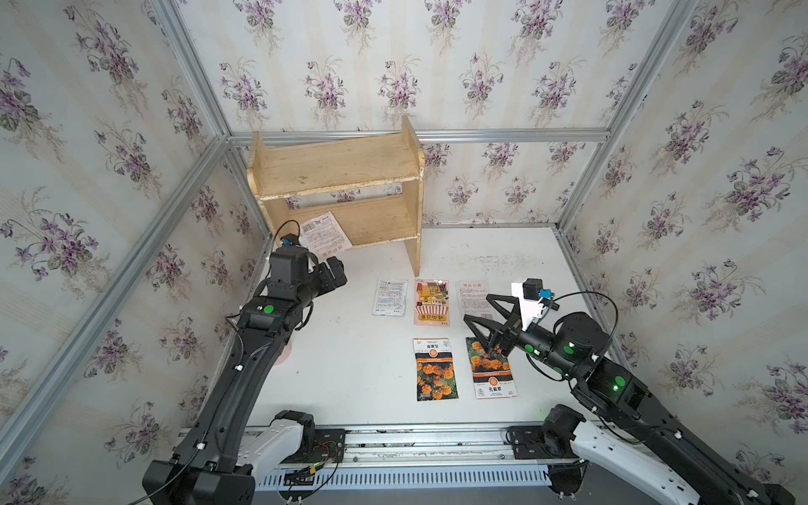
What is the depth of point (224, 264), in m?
0.976
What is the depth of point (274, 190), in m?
0.710
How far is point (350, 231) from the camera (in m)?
0.924
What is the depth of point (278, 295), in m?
0.541
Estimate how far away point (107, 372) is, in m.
0.597
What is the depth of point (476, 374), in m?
0.859
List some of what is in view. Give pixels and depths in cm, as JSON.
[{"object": "white printed seed packet", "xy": [391, 294], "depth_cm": 102.2}, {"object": "orange marigold seed packet", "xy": [436, 378], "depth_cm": 84.6}]
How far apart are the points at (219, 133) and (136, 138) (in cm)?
28.7
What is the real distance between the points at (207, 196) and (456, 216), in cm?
85.9
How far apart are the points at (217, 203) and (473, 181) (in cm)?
85.5
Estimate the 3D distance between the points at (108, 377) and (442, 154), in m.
1.018
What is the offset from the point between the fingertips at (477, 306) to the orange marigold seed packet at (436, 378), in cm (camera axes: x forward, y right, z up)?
20.9, -6.4, -23.4
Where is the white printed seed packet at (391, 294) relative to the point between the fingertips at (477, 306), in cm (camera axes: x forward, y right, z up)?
38.5, -19.6, -2.5
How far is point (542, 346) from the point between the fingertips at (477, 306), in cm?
14.3
